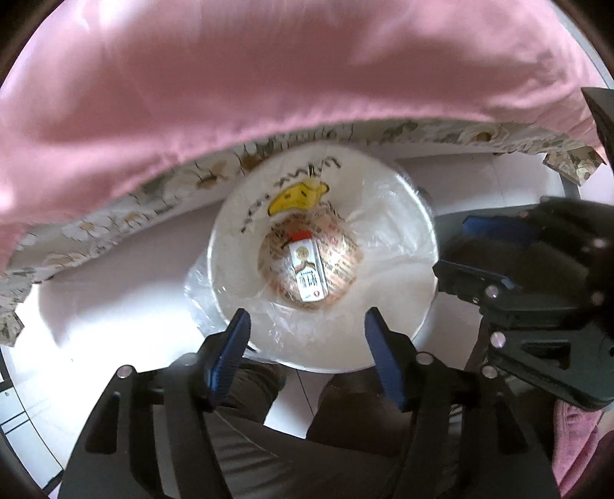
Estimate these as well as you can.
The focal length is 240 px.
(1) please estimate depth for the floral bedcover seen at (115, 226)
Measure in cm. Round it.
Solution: around 19 cm
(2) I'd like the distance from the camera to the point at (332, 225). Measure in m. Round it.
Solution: around 0.48 m
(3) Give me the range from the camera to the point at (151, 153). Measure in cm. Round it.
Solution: around 9 cm
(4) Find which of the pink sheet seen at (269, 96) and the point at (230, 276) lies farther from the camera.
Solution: the point at (230, 276)
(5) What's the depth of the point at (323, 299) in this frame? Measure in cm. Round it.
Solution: around 48 cm
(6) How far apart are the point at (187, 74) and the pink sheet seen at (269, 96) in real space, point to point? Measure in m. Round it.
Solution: around 0.04 m
